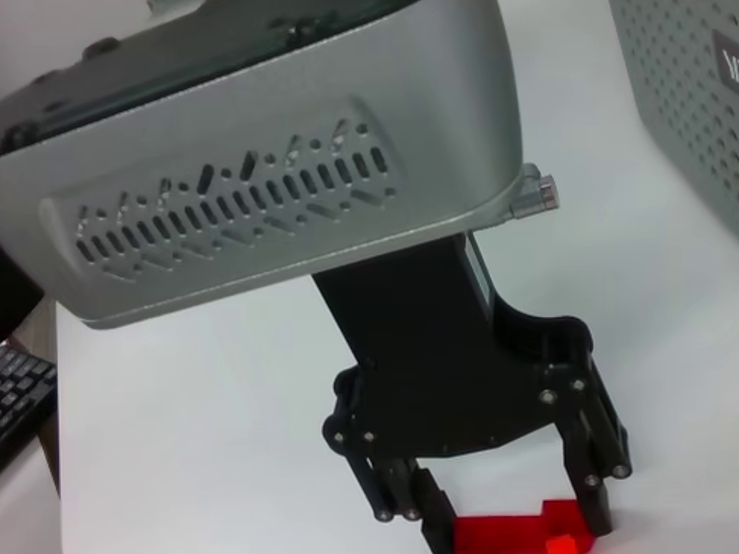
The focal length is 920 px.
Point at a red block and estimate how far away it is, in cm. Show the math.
Location: (503, 539)
Edges: (455, 548), (584, 524)
Size in pixels = √((584 − 455)² + (548 − 524)²) = 131 px
Physical size ≈ 4.5 cm
Depth = focal length × physical size / size in pixels = 920 × 4.5 / 131 = 31.6 cm
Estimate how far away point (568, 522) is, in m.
0.314
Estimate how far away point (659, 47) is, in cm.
36.0
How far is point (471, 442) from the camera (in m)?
0.259
